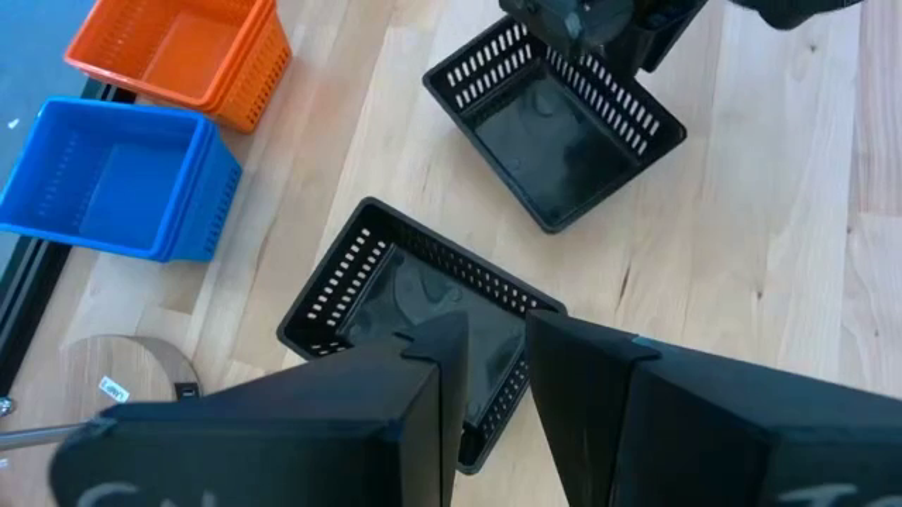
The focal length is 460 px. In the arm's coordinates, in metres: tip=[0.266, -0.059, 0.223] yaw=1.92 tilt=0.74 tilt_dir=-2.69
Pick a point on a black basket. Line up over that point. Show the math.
Black basket: pixel (568, 127)
Going straight down, the gripper lands at: (502, 402)
Error right in the picture: about 0.062 m
Error up in the picture: about 0.214 m
Picture right, in the arm's axes = (cos(yaw), sin(yaw)) = (cos(1.92), sin(1.92)) = (-0.342, 0.940)
Picture up, in the arm's axes = (-sin(yaw), cos(yaw)) = (-0.940, -0.342)
Move = error right * picture right + error up * picture up = 0.062 * (-0.342, 0.940) + 0.214 * (-0.940, -0.342) = (-0.222, -0.015) m
Goal = tip + move = (0.266, -0.059) + (-0.222, -0.015) = (0.044, -0.074) m
Distance to move = sqrt((-0.222)^2 + (-0.015)^2) = 0.223 m
Already lined up (within 0.02 m)? 0.223 >= 0.02, so no
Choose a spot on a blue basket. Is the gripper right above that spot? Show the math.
Blue basket: pixel (123, 183)
Going straight down, the gripper lands at: (502, 402)
Error right in the picture: about -0.328 m
Error up in the picture: about 0.191 m
Picture right, in the arm's axes = (cos(yaw), sin(yaw)) = (cos(1.92), sin(1.92)) = (-0.342, 0.940)
Picture up, in the arm's axes = (-sin(yaw), cos(yaw)) = (-0.940, -0.342)
Move = error right * picture right + error up * picture up = -0.328 * (-0.342, 0.940) + 0.191 * (-0.940, -0.342) = (-0.067, -0.374) m
Goal = tip + move = (0.266, -0.059) + (-0.067, -0.374) = (0.199, -0.433) m
Distance to move = sqrt((-0.067)^2 + (-0.374)^2) = 0.380 m
Lined up (within 0.02 m)? 0.380 >= 0.02, so no
